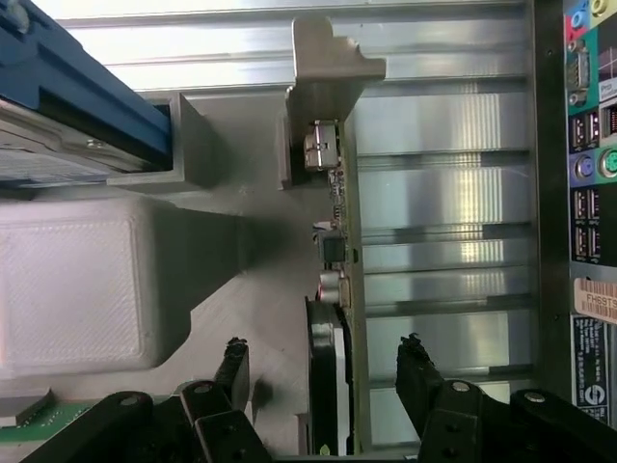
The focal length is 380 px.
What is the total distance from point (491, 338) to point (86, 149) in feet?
0.687

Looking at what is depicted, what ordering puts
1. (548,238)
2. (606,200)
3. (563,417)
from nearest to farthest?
(563,417), (606,200), (548,238)

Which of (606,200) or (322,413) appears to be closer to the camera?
(322,413)

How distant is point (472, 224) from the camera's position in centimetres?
20.5

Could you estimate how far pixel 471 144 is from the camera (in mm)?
203

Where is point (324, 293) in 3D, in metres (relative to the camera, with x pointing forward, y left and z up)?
(0.133, -0.006, -0.020)

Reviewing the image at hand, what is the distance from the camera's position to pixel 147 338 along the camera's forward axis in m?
0.060

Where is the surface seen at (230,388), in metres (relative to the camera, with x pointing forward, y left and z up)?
(0.111, 0.023, -0.045)

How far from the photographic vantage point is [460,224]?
0.672ft

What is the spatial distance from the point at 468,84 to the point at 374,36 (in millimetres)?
56

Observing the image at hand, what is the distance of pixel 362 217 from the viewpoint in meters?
0.204

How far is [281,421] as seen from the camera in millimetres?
200

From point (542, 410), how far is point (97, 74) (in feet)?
0.472

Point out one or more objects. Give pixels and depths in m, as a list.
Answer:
- raised white block (67,279): 0.058 m

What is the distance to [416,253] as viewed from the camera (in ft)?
0.674

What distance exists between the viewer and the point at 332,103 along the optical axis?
0.098 m

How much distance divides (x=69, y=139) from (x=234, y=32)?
129 mm

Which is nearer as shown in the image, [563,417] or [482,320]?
[563,417]
